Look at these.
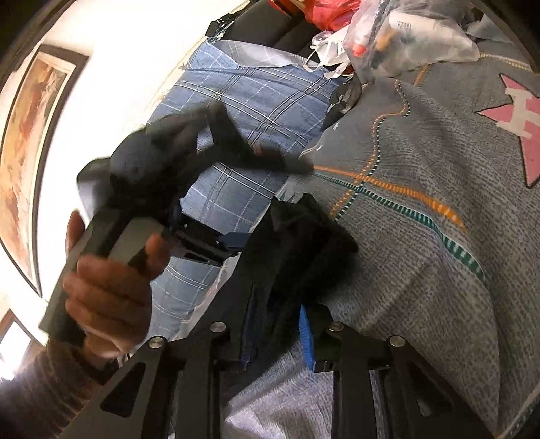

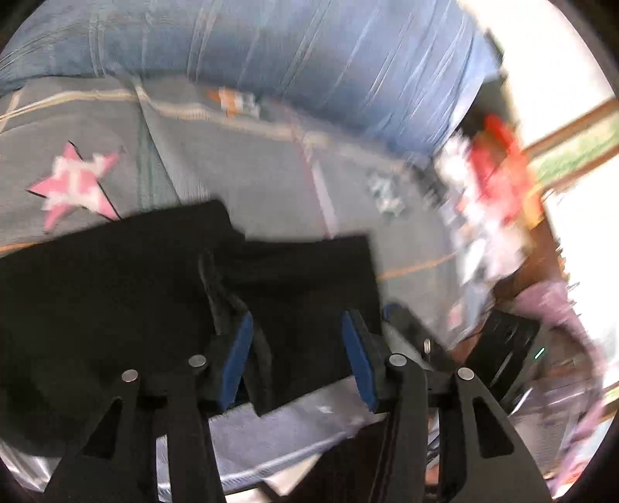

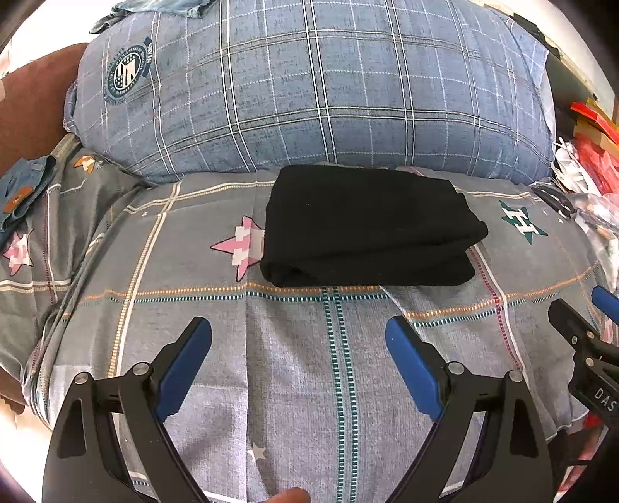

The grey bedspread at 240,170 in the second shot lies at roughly 21.7 cm from the camera.
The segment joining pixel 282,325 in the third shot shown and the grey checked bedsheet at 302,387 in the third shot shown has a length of 5.5 cm.
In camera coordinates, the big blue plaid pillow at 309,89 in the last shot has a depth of 33.3 cm.
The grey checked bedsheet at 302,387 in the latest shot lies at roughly 16.2 cm from the camera.
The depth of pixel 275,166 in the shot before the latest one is 24.3 cm.
